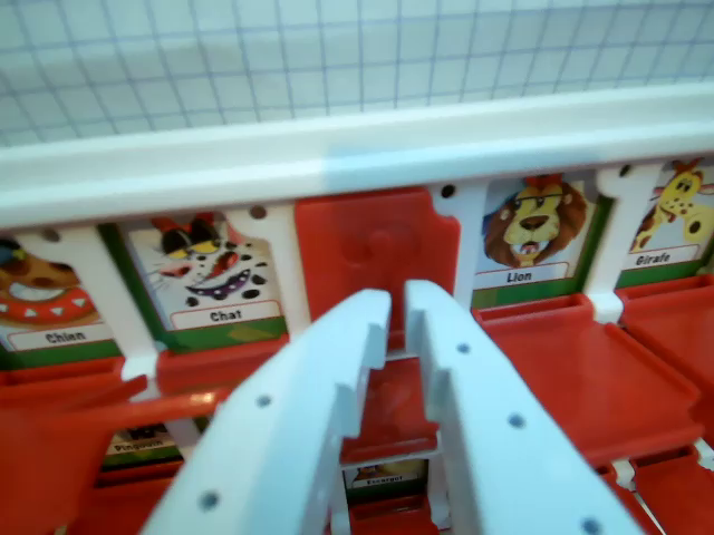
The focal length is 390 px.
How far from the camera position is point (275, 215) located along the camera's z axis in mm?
63

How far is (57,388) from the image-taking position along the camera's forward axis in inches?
2.81

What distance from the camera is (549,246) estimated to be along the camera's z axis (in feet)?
0.262

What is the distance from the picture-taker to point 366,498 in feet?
0.413

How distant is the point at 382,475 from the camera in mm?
121

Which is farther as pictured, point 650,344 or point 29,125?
point 650,344

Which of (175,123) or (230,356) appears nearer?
(175,123)

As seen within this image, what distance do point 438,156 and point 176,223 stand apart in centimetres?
4.5

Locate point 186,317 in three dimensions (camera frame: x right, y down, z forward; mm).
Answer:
(-35, 12, 77)

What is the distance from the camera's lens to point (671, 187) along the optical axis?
0.249 feet

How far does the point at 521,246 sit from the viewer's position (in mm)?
79

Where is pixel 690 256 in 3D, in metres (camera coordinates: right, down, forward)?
(0.074, 0.000, 0.087)

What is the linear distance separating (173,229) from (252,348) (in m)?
0.027

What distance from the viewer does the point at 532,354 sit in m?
0.072

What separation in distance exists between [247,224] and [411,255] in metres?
0.028

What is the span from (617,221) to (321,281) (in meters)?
0.056

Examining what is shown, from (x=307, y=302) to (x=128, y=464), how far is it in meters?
0.073

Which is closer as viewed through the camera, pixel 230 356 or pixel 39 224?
pixel 39 224

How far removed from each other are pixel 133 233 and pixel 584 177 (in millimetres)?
81

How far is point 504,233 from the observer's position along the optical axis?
77mm

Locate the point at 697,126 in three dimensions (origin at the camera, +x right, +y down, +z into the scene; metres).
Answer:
(0.054, -0.021, 0.061)
